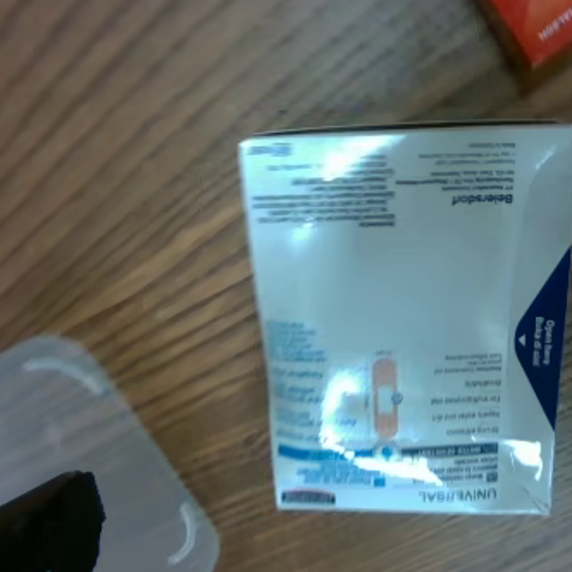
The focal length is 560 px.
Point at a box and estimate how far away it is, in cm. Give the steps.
Location: (410, 216)
Opposite edges: (261, 317), (564, 317)
Size in pixels = 564 - 261 = 303 px
Real size: about 7.7 cm
Depth = focal length * real size / size in pixels = 560 * 7.7 / 303 = 14.2 cm
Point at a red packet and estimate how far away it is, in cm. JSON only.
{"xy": [545, 18], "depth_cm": 12.2}
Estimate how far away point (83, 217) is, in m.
0.19
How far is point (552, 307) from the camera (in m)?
0.14
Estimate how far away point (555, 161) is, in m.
0.13
